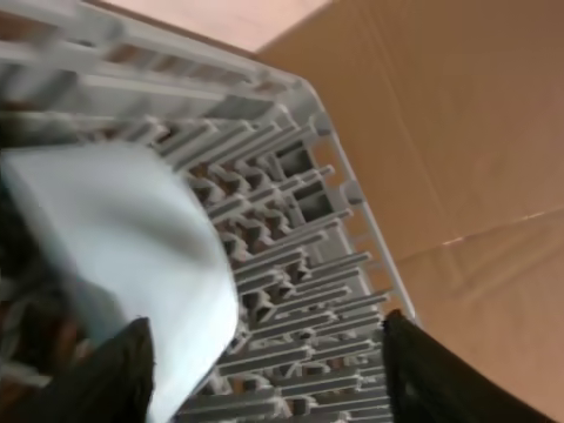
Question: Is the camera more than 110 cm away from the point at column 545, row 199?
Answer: No.

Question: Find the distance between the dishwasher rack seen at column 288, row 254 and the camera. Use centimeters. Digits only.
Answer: 37.6

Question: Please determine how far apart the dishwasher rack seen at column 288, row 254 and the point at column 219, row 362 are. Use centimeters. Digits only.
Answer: 12.8

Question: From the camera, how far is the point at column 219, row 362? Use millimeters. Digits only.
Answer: 284

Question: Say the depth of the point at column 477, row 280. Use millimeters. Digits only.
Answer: 589

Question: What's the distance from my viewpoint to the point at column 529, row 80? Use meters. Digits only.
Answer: 0.506

